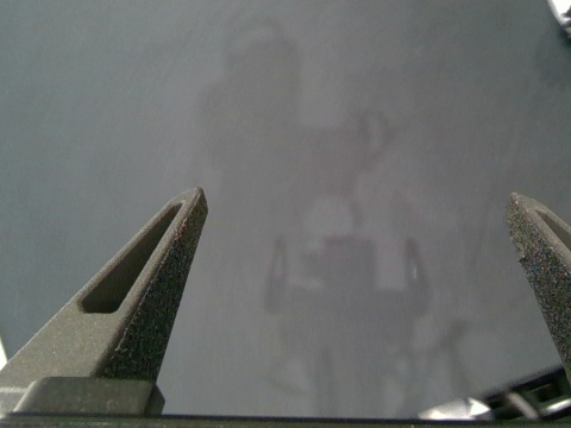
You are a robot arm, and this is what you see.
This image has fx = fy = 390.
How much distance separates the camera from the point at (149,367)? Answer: About 0.088 metres from the camera.
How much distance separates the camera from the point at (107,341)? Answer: About 0.074 metres from the camera.
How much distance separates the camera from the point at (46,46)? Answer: About 0.356 metres from the camera.
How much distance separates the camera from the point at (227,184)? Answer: About 0.335 metres from the camera.
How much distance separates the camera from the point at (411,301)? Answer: About 0.314 metres from the camera.
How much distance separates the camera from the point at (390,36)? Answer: About 0.322 metres from the camera.
